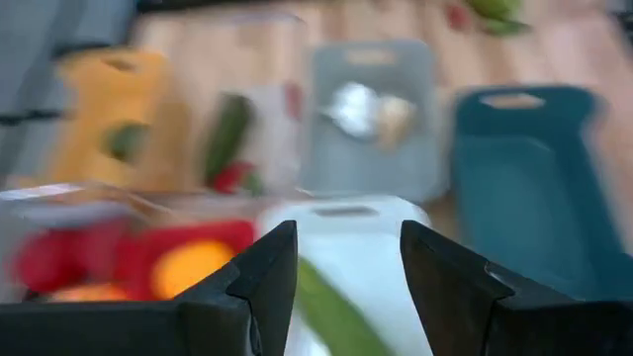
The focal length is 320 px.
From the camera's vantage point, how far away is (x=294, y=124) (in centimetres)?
43.1

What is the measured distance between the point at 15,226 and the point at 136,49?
33.3cm

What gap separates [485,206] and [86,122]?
20.02 inches

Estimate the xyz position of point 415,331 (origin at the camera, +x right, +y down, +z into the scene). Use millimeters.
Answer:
(90, 141, 300)

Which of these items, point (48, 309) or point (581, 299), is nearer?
point (48, 309)

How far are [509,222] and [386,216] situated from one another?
5.62 inches

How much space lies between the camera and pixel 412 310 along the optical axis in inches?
12.12

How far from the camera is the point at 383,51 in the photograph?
371mm

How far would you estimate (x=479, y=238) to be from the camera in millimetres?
331

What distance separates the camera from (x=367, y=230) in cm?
32.9

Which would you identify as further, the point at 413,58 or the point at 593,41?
the point at 593,41

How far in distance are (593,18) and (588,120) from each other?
0.241 meters

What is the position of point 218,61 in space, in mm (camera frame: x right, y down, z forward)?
(-161, -190, 505)

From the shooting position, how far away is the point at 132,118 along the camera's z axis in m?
0.468

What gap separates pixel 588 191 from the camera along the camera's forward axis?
317mm

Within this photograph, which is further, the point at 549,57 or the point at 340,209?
the point at 549,57

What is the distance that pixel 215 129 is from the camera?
0.439 m
